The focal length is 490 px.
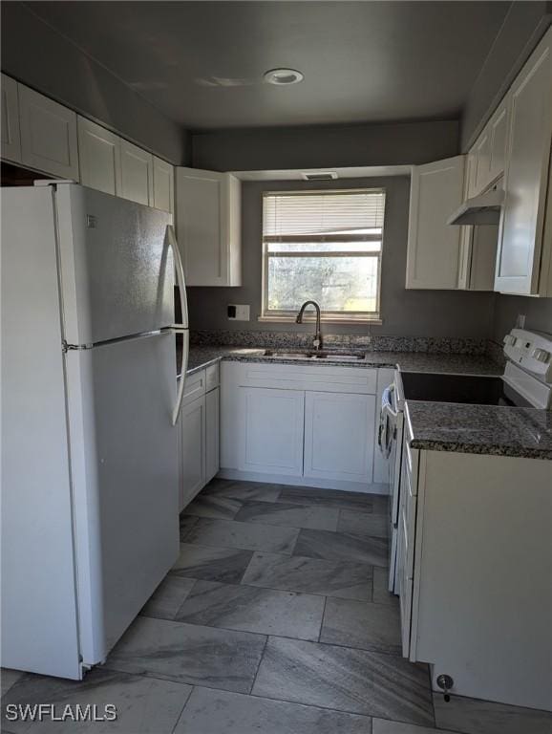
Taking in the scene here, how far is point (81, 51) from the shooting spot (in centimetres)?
228

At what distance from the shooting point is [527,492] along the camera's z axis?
1.50 m

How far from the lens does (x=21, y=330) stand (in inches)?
61.3

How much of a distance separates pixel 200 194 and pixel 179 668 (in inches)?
112

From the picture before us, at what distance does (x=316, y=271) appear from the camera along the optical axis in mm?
3707

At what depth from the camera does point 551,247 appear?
1.57 metres

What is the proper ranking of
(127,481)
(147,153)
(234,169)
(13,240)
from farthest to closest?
1. (234,169)
2. (147,153)
3. (127,481)
4. (13,240)

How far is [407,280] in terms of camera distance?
323cm

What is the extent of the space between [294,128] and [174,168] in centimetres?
89

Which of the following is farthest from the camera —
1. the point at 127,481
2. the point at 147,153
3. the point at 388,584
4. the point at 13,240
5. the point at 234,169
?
the point at 234,169

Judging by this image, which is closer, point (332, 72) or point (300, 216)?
point (332, 72)

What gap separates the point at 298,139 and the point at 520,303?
1896mm

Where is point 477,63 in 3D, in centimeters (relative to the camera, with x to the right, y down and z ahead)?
(98, -148, 239)

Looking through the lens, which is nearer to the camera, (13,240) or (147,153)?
(13,240)

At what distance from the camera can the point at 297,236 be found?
3695 mm

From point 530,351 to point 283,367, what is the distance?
152 cm

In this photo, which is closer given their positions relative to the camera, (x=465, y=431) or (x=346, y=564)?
(x=465, y=431)

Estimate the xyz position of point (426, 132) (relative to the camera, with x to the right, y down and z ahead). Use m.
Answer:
(1.01, -1.58, 3.29)

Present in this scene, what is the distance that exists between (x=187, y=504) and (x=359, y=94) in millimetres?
2567

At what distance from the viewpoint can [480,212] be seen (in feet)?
7.36

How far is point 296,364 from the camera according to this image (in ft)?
10.5

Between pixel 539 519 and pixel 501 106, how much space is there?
66.6 inches

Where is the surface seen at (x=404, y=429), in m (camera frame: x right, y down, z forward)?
(0.51, 0.25, 1.95)
